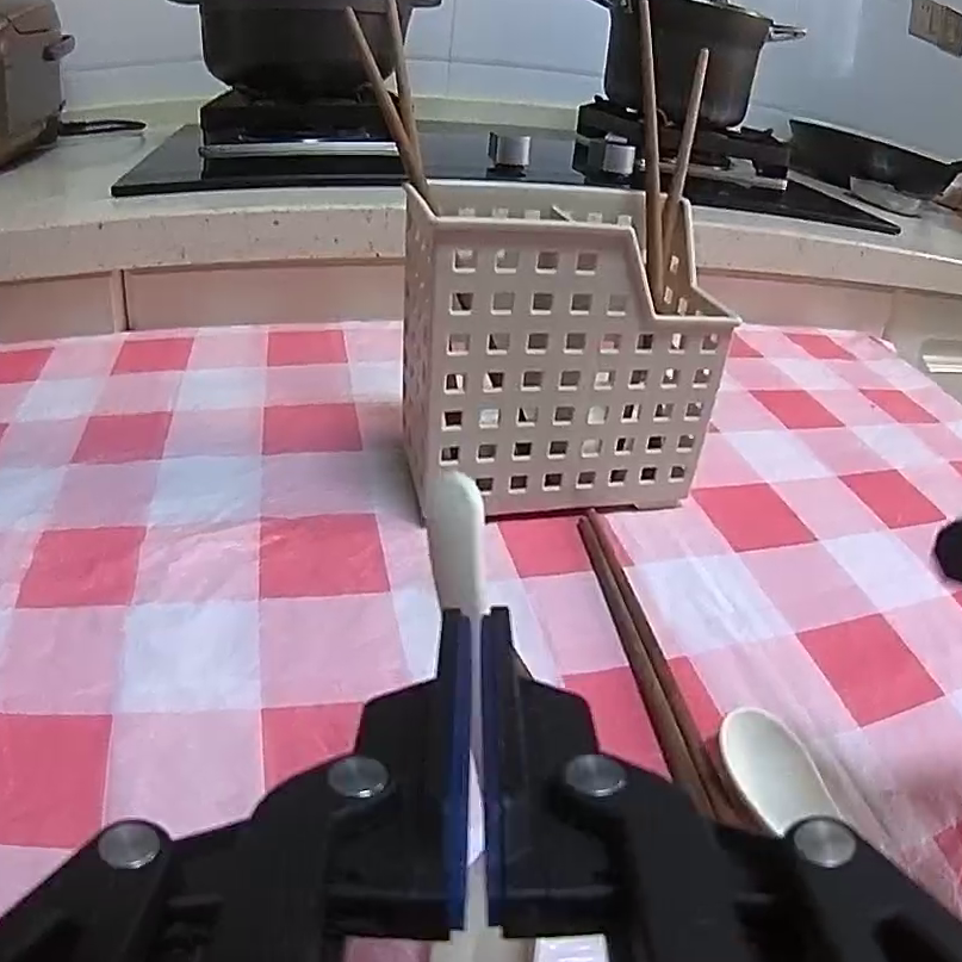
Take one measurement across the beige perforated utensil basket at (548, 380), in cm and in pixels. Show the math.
Actual size ≈ 16.3 cm
Edge pixels: (567, 508), (573, 188)
Apparent size = sqrt((573 - 567)^2 + (508 - 188)^2) = 320 px
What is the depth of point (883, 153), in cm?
97.3
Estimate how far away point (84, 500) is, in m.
0.34
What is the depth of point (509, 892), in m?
0.07
